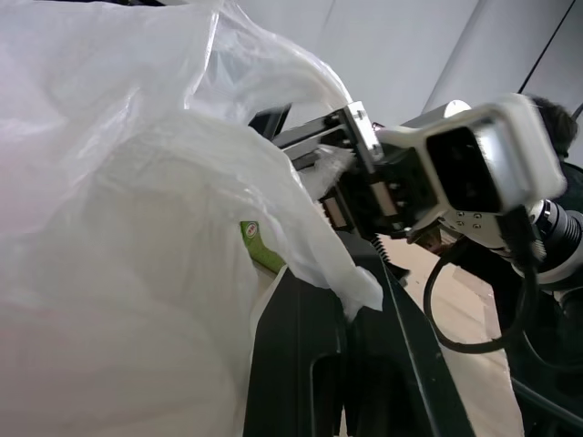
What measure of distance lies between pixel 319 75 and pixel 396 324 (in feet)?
0.341

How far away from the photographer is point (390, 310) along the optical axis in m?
0.062

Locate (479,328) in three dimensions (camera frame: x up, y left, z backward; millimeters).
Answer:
(-131, -227, -437)

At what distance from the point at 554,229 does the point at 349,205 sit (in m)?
0.173

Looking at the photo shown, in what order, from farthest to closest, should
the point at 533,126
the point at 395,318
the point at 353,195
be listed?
the point at 353,195 > the point at 533,126 > the point at 395,318

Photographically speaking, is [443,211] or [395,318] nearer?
[395,318]

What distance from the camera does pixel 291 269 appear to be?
2.83 inches

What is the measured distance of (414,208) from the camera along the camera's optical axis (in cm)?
18.1

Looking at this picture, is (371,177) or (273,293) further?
(371,177)

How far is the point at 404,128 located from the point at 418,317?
0.132 metres

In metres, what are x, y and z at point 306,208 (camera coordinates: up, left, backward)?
(0.002, -0.003, -0.071)

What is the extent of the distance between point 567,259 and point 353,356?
28.3 centimetres

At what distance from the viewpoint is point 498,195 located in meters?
0.146

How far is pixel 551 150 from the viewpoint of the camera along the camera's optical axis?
0.453ft

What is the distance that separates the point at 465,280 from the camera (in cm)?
57.2

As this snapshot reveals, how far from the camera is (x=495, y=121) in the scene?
136mm

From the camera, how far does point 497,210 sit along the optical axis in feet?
0.500

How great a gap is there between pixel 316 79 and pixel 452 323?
0.376 meters

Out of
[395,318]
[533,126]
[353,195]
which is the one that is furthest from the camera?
[353,195]

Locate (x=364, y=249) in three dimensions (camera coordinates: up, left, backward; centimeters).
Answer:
(-0.6, -1.4, -6.9)

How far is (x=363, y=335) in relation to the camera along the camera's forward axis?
0.197 feet

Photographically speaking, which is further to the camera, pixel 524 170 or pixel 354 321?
pixel 524 170

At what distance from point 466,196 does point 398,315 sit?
4.68 inches
